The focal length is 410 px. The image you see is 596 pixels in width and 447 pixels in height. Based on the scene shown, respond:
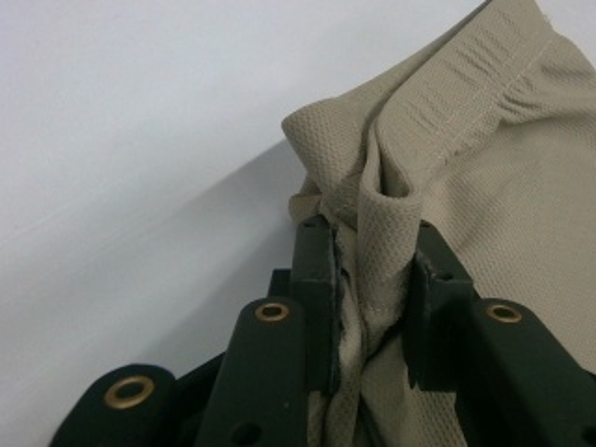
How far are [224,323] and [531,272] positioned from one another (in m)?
0.082

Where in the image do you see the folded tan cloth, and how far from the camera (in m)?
(529, 187), 0.119 m

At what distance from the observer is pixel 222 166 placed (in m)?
0.131

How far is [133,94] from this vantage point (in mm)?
142

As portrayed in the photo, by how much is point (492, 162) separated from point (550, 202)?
0.85 inches

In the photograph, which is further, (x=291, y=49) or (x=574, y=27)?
(x=574, y=27)

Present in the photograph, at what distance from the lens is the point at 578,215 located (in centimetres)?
12.0

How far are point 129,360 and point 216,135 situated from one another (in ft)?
0.243

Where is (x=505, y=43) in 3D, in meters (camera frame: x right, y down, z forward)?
(0.058, -0.050, 0.108)

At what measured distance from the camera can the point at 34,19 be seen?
6.03 inches

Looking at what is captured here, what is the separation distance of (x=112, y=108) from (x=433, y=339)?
4.81 inches

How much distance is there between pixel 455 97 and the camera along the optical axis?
10.3 centimetres

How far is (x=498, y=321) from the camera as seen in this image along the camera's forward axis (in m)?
0.065

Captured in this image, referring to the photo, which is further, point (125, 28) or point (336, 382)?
point (125, 28)

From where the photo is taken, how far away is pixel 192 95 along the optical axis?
14.5cm

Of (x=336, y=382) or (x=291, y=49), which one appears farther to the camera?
(x=291, y=49)

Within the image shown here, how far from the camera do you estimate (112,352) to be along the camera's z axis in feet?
0.328

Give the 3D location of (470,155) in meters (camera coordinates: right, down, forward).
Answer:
(0.051, -0.020, 0.116)
